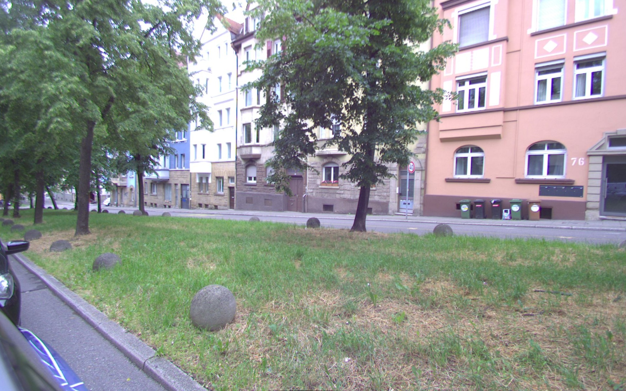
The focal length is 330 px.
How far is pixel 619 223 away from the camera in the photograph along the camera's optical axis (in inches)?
473

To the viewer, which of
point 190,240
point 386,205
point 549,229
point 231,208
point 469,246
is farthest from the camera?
point 231,208

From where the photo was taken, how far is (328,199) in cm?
2260

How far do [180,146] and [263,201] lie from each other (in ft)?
52.6

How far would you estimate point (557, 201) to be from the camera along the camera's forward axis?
1400 cm

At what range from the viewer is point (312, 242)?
7.54 m

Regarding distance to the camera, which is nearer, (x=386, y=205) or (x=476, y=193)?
(x=476, y=193)

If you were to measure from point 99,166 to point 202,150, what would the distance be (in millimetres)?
10864

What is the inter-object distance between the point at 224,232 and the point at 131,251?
278 centimetres

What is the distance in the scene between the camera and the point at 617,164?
1304 cm

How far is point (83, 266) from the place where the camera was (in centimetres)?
642

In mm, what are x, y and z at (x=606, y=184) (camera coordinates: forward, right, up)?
(13285, 12168, 405)

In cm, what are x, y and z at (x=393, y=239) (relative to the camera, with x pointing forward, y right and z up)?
(733, 191, -100)

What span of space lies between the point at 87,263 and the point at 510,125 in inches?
671

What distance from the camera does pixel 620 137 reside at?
13003 millimetres

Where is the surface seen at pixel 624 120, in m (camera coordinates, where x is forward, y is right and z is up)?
(12.68, 12.33, 2.81)

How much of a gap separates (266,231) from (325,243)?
2.68 meters

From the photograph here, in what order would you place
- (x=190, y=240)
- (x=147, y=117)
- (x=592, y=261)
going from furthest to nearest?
(x=147, y=117) → (x=190, y=240) → (x=592, y=261)

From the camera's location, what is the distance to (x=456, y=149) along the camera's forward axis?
17.0 m

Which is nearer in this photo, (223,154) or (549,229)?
(549,229)

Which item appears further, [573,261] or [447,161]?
[447,161]

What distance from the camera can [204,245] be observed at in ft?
25.0

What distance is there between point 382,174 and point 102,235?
9079 millimetres
